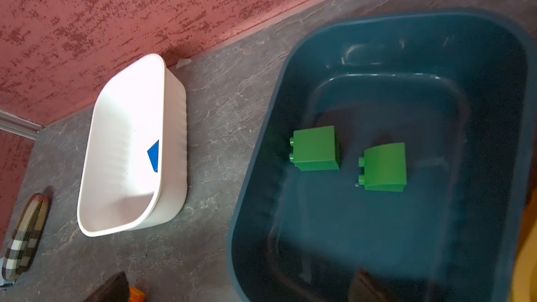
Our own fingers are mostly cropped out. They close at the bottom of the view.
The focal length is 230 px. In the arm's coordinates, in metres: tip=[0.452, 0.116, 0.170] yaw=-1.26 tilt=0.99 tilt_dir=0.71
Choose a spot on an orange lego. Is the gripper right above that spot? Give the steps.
Orange lego: at (137, 296)
Where the gripper would land: (315, 271)
Error right in the picture ≈ -0.227 m
Error up in the picture ≈ -0.029 m
Picture right, in the arm's axes = (cos(yaw), sin(yaw)) = (cos(-1.26), sin(-1.26)) = (0.306, -0.952)
Picture up, in the arm's axes = (-sin(yaw), cos(yaw)) = (0.952, 0.306)
Move = error right × picture right + error up × picture up = -0.227 × (0.306, -0.952) + (-0.029) × (0.952, 0.306) = (-0.097, 0.207) m
Goal = tip + move = (0.452, 0.116) + (-0.097, 0.207) = (0.355, 0.323) m
Length of the move = √((-0.097)² + 0.207²) = 0.229 m
Lined up (within 0.02 m)? 0.229 ≥ 0.02, so no
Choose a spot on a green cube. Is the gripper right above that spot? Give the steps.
Green cube: at (315, 147)
Where the gripper would land: (315, 271)
Error right in the picture ≈ 0.022 m
Error up in the picture ≈ 0.101 m
Picture right, in the arm's axes = (cos(yaw), sin(yaw)) = (cos(-1.26), sin(-1.26)) = (0.306, -0.952)
Picture up, in the arm's axes = (-sin(yaw), cos(yaw)) = (0.952, 0.306)
Move = error right × picture right + error up × picture up = 0.022 × (0.306, -0.952) + 0.101 × (0.952, 0.306) = (0.103, 0.010) m
Goal = tip + move = (0.452, 0.116) + (0.103, 0.010) = (0.555, 0.126) m
Length of the move = √(0.103² + 0.010²) = 0.103 m
Lined up (within 0.02 m)? 0.103 ≥ 0.02, so no
